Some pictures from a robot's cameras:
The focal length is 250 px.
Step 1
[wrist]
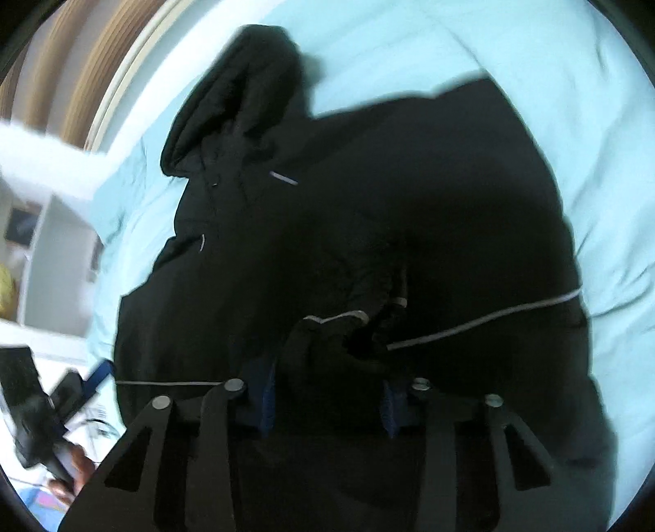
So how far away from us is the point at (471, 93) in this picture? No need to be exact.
131 mm
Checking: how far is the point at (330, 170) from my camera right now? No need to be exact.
178 mm
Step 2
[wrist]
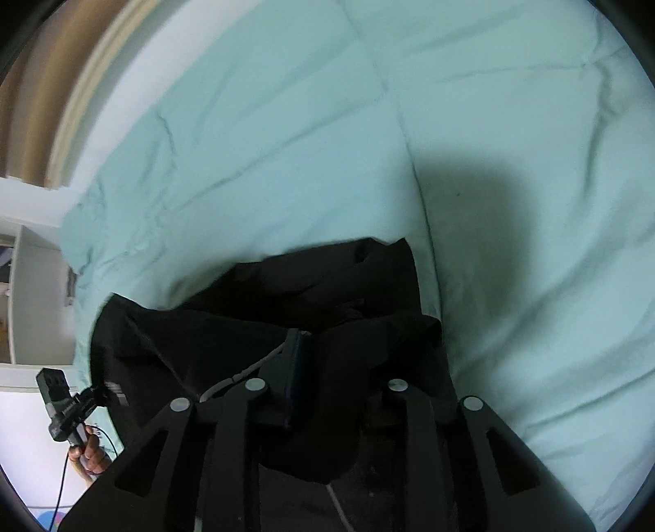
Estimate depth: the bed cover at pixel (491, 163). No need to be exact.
154 mm
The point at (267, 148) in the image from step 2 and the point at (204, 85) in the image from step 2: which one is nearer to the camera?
the point at (267, 148) in the image from step 2
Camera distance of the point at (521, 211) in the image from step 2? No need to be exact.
140 mm
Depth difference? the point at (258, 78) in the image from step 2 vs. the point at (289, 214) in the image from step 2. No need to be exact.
44 mm
